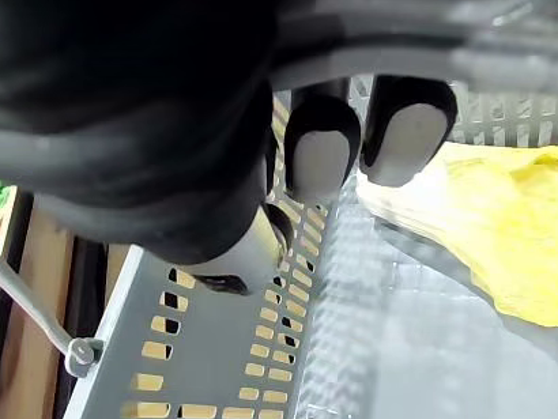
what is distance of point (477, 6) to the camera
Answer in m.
0.066
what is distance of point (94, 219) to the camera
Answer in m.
0.073
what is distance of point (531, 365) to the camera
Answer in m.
0.290
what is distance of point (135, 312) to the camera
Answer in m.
0.198
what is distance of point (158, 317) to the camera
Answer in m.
0.218
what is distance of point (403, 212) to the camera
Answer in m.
0.337
